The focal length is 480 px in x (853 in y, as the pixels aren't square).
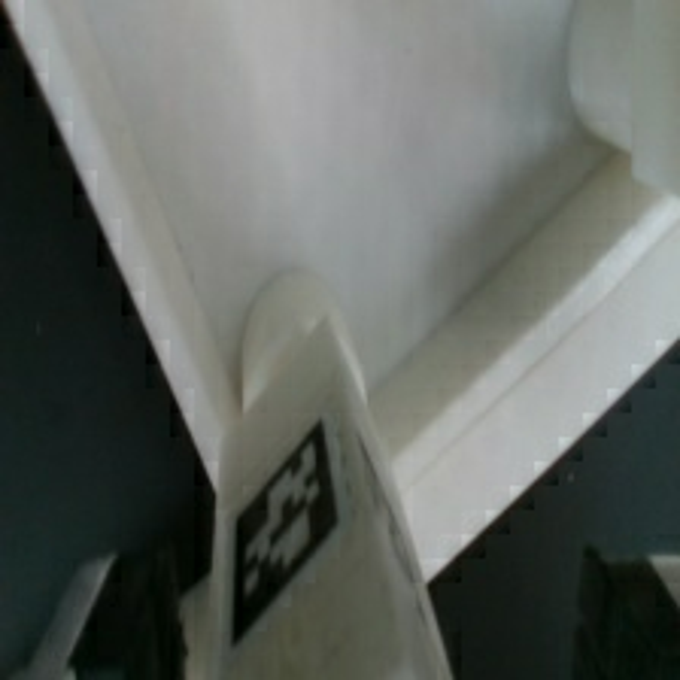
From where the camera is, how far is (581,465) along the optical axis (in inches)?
7.22

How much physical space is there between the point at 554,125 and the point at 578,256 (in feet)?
0.09

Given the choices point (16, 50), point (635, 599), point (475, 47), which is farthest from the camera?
point (475, 47)

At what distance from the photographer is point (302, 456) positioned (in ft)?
0.30

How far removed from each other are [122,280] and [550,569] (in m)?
0.17

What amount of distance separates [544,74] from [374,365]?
0.235 ft

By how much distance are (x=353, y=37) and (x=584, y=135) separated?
0.249ft

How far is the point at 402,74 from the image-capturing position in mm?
137

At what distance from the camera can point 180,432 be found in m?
0.15

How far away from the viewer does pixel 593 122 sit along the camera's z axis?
5.67 inches

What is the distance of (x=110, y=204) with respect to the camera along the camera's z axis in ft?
0.34

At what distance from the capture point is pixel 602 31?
133 millimetres

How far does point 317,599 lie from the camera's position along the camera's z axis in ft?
0.24

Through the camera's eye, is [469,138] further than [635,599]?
Yes

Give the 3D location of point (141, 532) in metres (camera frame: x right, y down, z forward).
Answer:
(-0.065, 0.036, 0.153)

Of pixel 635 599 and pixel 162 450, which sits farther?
pixel 162 450

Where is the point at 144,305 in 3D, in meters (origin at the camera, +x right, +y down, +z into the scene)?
(-0.046, -0.004, 0.110)

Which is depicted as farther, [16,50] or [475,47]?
[475,47]

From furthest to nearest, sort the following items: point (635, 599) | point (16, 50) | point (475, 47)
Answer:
point (475, 47) → point (16, 50) → point (635, 599)

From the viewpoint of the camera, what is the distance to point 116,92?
123 millimetres

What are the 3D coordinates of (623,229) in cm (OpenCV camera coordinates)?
(7.7, -1.6, 13.4)

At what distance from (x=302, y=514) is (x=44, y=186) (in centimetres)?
9.3

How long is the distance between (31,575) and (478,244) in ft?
0.50
